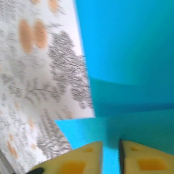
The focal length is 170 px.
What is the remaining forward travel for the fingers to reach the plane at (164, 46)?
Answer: 1.3cm
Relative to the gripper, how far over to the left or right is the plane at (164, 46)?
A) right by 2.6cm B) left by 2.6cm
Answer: A) right by 2.6cm
